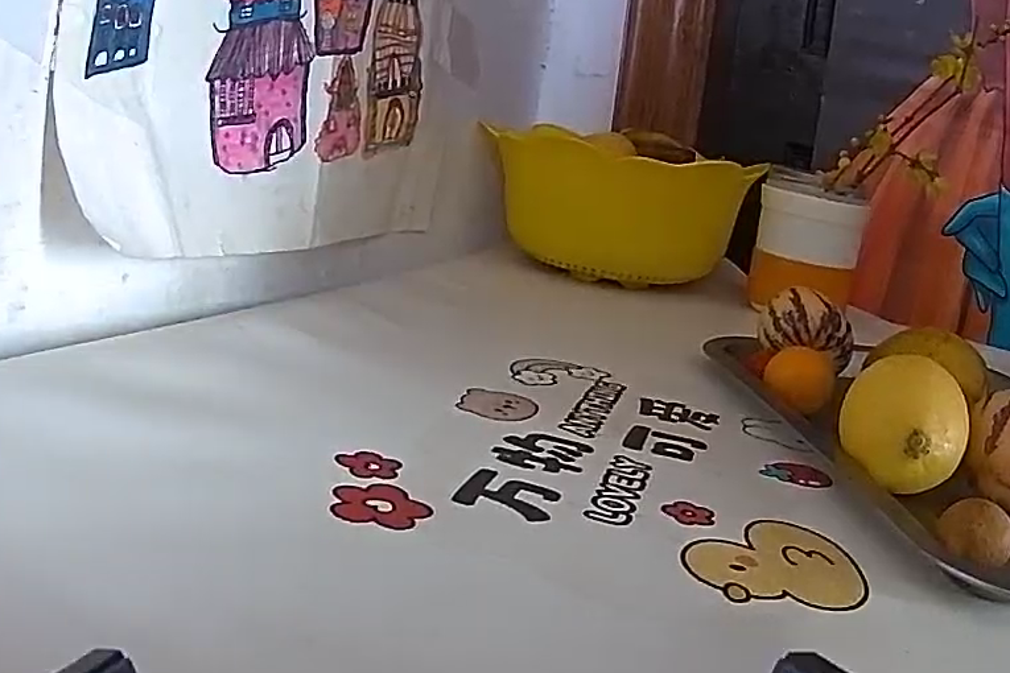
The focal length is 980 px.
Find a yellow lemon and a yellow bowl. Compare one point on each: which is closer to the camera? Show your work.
Yellow lemon: pixel (903, 409), depth ≈ 34.5 cm
Yellow bowl: pixel (602, 213), depth ≈ 65.2 cm
Comparison: 34.5 < 65.2
Closer: yellow lemon
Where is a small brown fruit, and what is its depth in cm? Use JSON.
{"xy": [976, 529], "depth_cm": 29.1}
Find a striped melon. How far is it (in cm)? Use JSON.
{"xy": [800, 314], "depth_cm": 48.6}
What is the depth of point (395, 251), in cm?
61.7
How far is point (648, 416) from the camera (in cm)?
42.3
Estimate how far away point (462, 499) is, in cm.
31.0
